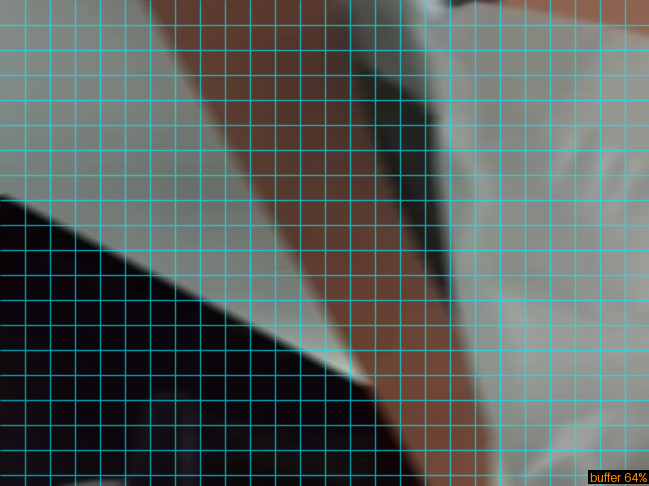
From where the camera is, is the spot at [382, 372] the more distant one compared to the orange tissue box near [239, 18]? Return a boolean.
true
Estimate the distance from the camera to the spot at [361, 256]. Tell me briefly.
Approximately 22.9 cm.
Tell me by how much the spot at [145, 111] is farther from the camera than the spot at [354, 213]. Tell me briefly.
Just about 16.6 cm.
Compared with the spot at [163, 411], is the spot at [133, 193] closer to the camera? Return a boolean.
false
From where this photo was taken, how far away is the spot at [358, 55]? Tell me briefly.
It's about 19.1 cm away.
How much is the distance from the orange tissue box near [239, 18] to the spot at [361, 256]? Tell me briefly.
About 6.5 cm, straight-line.
